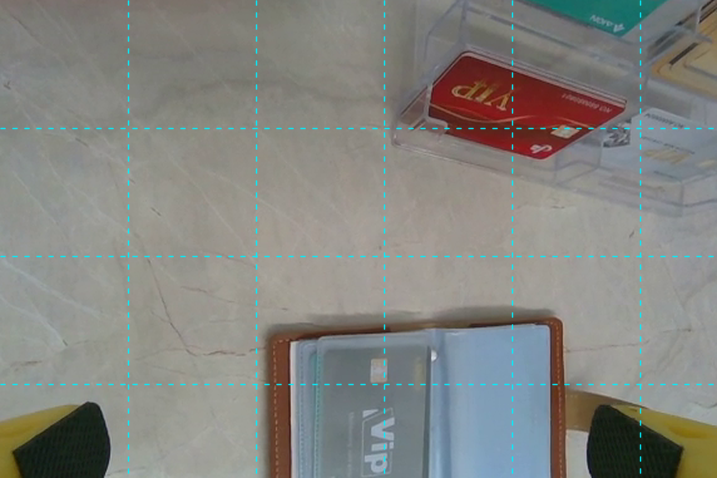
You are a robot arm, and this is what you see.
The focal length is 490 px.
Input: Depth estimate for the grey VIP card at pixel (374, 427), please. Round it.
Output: 9 in.
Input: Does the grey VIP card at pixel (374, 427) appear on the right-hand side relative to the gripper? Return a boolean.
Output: True
